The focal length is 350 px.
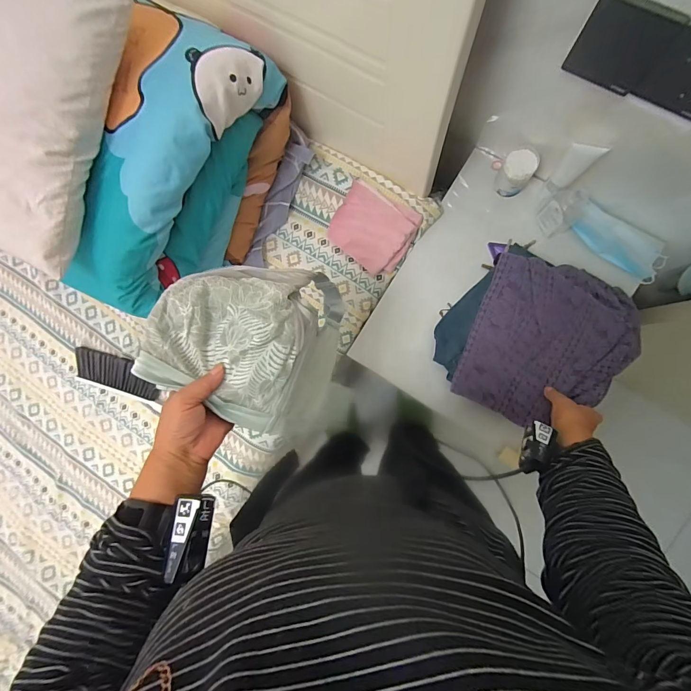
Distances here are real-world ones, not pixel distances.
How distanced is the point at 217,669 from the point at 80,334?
887mm

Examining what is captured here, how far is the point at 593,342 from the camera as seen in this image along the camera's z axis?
22.54 inches

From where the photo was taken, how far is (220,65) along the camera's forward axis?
0.457 m

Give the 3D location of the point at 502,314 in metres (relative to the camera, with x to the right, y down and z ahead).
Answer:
(0.263, -0.051, 0.594)

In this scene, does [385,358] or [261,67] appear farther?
[385,358]

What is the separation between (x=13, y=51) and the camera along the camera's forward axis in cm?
39.9

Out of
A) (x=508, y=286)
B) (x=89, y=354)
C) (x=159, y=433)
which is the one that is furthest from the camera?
(x=89, y=354)

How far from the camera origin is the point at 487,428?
0.670 meters

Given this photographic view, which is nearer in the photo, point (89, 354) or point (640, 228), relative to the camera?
point (640, 228)

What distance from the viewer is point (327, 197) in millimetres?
704

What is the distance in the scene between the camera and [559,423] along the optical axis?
48.8 cm

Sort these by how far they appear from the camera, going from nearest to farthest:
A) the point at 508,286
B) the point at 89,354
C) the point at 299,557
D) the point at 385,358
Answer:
the point at 299,557 → the point at 508,286 → the point at 385,358 → the point at 89,354

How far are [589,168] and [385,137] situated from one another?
0.336 meters

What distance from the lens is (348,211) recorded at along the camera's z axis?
26.77 inches

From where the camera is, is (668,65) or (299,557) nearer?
(299,557)

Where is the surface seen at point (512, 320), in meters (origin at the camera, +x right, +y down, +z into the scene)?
(0.277, -0.042, 0.587)

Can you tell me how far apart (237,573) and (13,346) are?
3.233ft

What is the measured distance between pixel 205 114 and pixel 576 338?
63.7 centimetres

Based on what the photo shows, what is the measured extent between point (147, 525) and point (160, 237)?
36.7 centimetres

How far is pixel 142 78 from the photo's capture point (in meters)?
0.443

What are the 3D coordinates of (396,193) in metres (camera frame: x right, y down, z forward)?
(0.094, -0.280, 0.652)

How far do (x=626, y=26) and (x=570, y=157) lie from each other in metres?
0.185

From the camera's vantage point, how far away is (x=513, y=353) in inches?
23.35
